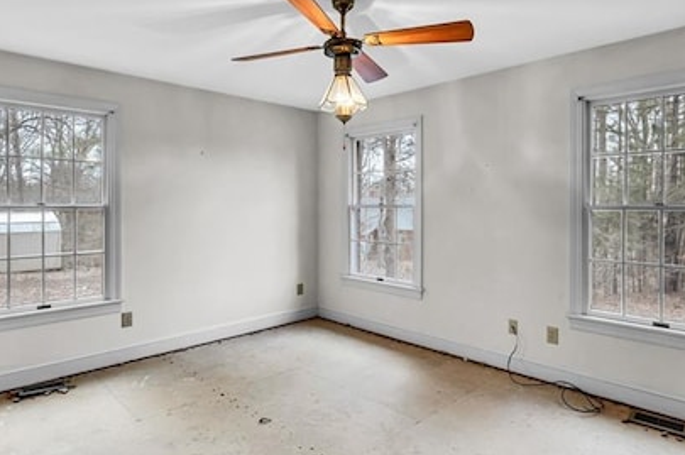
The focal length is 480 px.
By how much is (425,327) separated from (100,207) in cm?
299

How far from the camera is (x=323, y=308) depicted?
550cm

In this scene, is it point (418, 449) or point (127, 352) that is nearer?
point (418, 449)

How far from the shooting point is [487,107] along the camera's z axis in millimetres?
3920

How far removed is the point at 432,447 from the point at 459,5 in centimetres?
246

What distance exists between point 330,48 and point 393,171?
2465 mm

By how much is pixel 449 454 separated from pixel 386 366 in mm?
1372

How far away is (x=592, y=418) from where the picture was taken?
3.05 metres

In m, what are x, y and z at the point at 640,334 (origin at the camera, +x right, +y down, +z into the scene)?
(1.95, 0.69, 3.16)

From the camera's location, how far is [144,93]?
412 cm

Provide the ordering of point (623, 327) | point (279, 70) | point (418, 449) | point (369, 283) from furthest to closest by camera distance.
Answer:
point (369, 283)
point (279, 70)
point (623, 327)
point (418, 449)

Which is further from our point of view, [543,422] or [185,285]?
[185,285]

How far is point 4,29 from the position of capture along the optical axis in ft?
9.85

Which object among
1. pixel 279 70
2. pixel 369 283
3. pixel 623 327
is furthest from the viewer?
pixel 369 283

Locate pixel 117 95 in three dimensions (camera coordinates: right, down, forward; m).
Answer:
(-1.86, -1.10, 3.96)

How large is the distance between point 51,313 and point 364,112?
328 cm

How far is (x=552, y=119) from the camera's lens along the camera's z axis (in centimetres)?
354

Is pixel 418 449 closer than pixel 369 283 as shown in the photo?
Yes

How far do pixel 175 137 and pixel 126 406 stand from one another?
7.43 feet

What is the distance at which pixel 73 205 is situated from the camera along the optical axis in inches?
150

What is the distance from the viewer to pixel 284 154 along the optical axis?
5.18m

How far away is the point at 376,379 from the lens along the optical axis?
3.71 m

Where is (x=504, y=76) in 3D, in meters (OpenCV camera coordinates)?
(1.30, -1.21, 3.79)
